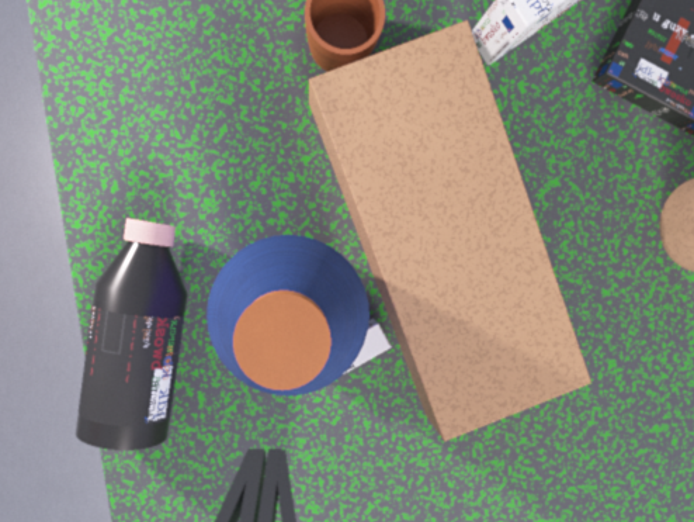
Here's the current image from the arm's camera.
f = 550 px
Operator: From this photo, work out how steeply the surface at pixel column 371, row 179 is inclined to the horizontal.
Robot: 0 degrees
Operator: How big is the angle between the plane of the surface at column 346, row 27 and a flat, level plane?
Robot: 0 degrees
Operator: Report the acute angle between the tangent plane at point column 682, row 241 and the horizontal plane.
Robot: 89 degrees
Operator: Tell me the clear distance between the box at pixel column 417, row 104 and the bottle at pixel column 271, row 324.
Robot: 2.1 centimetres
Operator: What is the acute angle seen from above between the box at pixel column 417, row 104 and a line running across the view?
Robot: 69 degrees
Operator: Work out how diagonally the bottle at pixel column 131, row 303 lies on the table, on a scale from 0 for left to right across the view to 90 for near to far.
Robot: 81 degrees
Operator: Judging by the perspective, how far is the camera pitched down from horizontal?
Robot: 86 degrees
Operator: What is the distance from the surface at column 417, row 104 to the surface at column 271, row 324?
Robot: 21.4 centimetres
